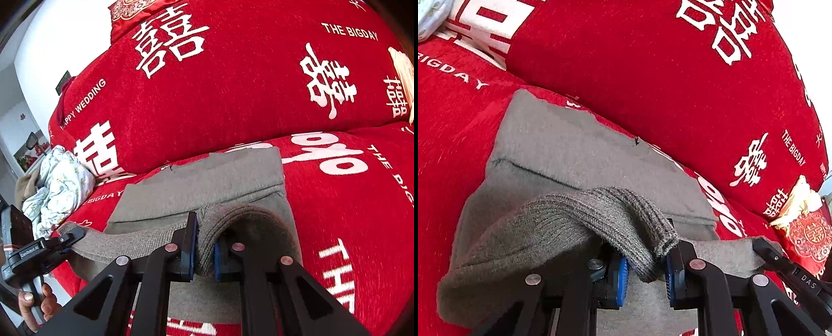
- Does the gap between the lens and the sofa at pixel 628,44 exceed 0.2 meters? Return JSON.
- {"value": true}
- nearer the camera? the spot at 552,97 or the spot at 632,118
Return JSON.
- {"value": "spot at 552,97"}
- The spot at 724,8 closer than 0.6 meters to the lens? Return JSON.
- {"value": true}
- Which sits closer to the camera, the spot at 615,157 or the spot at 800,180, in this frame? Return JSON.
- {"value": "spot at 615,157"}
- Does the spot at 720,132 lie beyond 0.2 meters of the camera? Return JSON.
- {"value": true}
